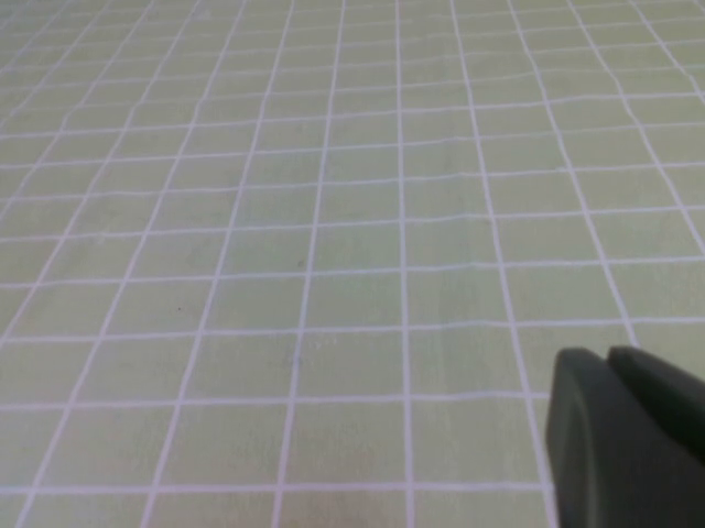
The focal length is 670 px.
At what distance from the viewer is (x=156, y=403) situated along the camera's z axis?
0.999 ft

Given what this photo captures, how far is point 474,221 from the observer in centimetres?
38.7

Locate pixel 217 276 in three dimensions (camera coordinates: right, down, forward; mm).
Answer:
(-73, -1, 368)

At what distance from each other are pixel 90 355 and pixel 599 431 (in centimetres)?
29.1

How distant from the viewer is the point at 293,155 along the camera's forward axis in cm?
46.0

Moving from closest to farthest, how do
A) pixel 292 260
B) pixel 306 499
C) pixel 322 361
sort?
pixel 306 499, pixel 322 361, pixel 292 260

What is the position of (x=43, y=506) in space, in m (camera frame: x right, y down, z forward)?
(-0.123, 0.092, 0.270)

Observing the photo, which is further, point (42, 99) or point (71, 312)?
point (42, 99)

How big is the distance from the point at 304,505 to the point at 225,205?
218mm

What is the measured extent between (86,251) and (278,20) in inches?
14.02

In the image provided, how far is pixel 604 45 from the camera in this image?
0.549 meters

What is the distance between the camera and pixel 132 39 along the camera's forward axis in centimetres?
64.2

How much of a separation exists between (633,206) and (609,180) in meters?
0.028

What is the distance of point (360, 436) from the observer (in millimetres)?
282

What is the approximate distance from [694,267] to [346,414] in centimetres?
19.6

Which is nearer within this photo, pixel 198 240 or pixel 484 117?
pixel 198 240

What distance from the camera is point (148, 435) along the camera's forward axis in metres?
0.292

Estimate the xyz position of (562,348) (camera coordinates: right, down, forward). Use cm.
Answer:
(9.8, 3.2, 31.1)

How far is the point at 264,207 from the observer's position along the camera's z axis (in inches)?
16.33

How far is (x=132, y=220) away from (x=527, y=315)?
244mm

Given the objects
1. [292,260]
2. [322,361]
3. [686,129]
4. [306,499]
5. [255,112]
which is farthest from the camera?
[255,112]

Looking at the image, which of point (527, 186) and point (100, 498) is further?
point (527, 186)

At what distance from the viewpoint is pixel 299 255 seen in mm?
376
